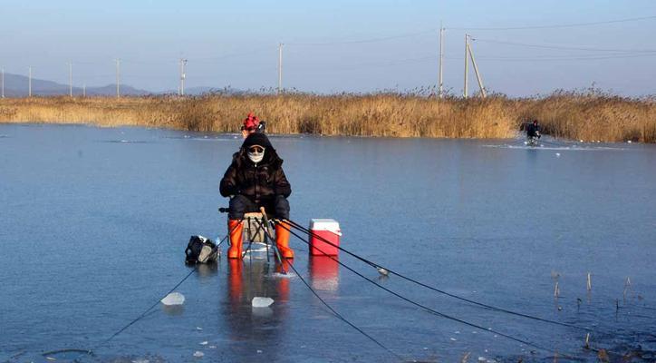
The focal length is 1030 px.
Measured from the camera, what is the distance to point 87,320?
24.4 ft

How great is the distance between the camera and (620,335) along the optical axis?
290 inches

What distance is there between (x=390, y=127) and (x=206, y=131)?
307 inches

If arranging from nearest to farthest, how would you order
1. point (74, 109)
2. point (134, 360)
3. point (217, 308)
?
point (134, 360)
point (217, 308)
point (74, 109)

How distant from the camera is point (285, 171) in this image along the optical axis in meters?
20.8

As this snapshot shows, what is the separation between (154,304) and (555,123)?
3402 centimetres

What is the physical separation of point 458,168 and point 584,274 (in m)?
12.7

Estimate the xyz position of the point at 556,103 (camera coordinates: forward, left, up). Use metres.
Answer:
(42.28, -9.43, 3.19)

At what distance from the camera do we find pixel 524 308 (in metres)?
8.23

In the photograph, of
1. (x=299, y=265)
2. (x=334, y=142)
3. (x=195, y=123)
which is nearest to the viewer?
(x=299, y=265)

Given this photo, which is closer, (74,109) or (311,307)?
(311,307)

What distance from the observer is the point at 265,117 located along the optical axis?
132ft

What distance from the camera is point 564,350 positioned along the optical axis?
22.6ft

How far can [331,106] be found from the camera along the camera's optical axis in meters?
39.6

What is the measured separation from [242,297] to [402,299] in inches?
51.9

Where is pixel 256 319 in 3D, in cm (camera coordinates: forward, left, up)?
(751, 52, -101)

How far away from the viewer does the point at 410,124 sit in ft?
125

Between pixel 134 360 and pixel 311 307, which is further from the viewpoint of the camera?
pixel 311 307

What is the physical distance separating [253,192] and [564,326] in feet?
11.7

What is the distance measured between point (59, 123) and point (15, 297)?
140ft

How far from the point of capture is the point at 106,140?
110ft

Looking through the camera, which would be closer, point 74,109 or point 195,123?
point 195,123

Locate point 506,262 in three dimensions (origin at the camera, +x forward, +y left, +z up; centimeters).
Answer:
(1042, -181, -82)
